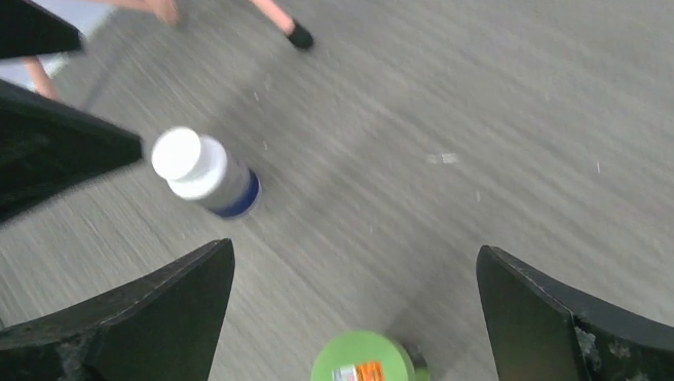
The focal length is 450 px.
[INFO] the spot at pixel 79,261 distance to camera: 17in
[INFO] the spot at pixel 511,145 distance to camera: 13in
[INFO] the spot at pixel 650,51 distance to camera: 13in
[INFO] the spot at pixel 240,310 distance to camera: 14in
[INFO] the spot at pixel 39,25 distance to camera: 9in
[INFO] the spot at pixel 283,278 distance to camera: 14in
